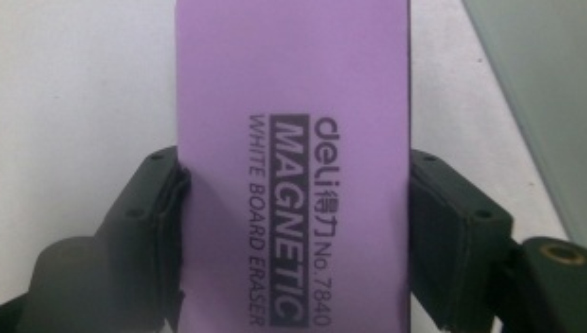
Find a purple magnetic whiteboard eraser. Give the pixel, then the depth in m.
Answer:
(290, 159), 0.086 m

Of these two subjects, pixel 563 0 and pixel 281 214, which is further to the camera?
pixel 563 0

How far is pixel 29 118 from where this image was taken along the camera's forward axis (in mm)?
142

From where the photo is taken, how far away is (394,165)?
3.36 inches

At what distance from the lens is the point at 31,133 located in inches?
5.53

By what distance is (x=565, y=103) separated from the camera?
0.123m

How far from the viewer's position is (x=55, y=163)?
5.41 inches

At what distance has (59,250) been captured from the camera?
6.4 centimetres

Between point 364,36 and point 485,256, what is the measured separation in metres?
0.046

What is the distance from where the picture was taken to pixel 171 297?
0.079 metres

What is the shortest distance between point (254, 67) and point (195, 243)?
0.040 m

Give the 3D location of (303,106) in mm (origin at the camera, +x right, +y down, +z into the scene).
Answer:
(2, -12, 85)

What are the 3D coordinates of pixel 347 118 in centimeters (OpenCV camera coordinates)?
(1.1, -1.0, 8.5)

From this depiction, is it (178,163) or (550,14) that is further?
(550,14)

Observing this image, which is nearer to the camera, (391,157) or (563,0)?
(391,157)

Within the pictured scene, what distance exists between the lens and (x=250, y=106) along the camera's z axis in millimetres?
86

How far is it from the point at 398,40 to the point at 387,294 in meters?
0.051
